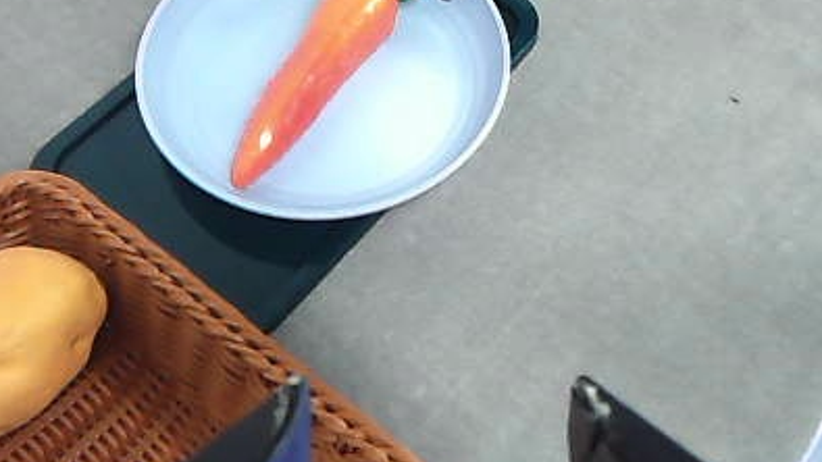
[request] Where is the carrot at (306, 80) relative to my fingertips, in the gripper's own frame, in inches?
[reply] 2.8 inches left, 1.3 inches down, 15.0 inches forward
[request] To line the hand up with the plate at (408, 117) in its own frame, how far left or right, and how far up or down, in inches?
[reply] 0.7 inches left, 2.3 inches down
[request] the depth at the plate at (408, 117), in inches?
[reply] 20.6 inches
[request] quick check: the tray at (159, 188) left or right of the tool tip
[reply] left
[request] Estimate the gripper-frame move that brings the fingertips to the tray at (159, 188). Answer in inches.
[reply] 5.9 inches left, 3.5 inches down, 14.3 inches forward
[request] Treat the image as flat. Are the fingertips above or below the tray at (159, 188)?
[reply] below
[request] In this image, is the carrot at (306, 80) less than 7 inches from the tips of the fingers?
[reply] no
